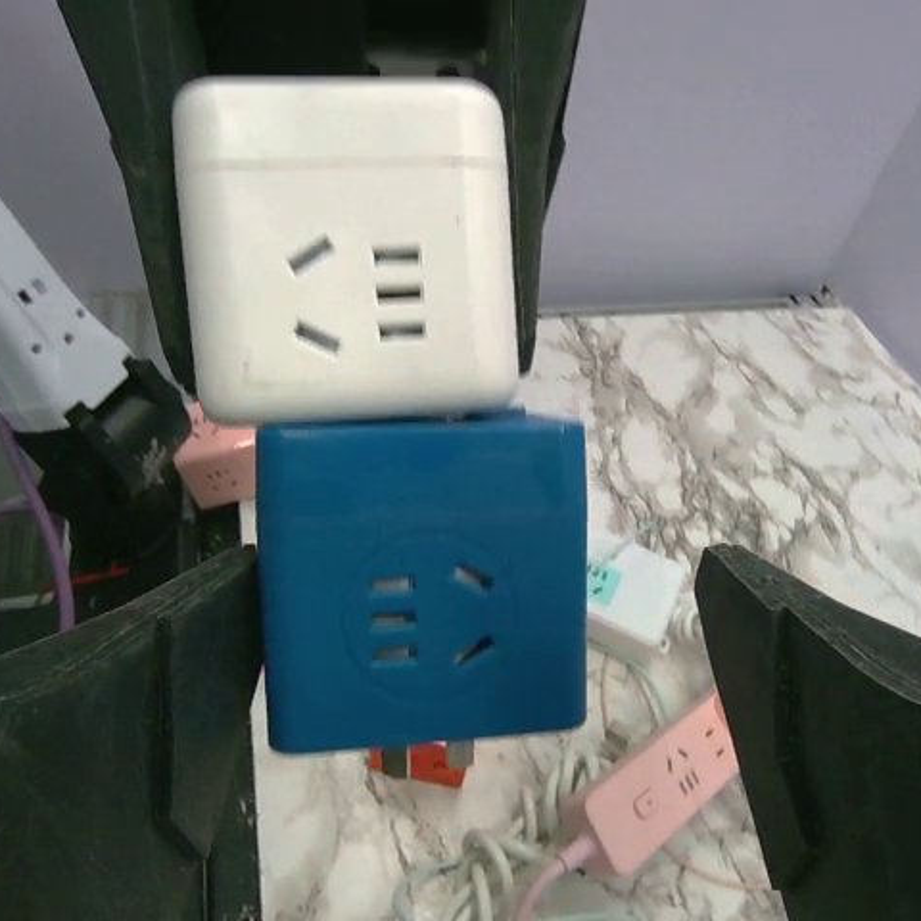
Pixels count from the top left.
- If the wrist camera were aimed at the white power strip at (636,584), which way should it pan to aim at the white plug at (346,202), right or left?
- Left
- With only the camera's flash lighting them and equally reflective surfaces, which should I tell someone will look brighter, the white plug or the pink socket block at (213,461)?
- The white plug
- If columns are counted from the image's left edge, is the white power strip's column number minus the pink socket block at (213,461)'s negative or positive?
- Positive
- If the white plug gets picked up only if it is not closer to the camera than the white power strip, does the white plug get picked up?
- No
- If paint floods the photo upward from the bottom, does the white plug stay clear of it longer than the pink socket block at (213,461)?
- Yes
